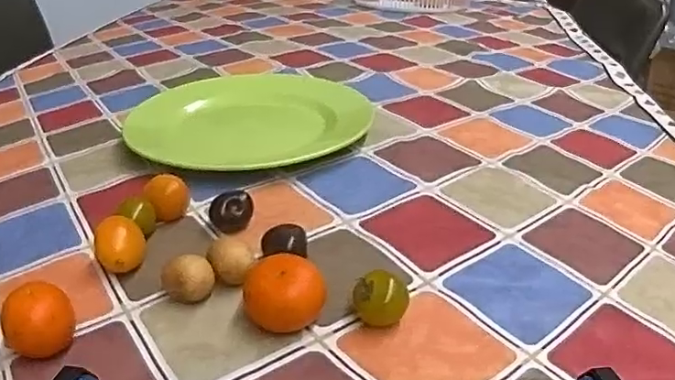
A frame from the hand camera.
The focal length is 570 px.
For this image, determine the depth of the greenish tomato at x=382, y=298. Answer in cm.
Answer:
I'd estimate 27.4 centimetres.
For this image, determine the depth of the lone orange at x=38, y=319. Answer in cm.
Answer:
I'd estimate 24.3 centimetres.
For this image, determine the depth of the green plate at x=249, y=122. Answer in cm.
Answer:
I'd estimate 50.7 centimetres.
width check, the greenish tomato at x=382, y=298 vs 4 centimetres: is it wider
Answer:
no
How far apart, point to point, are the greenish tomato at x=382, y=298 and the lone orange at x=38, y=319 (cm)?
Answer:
Straight line: 17.0 centimetres.
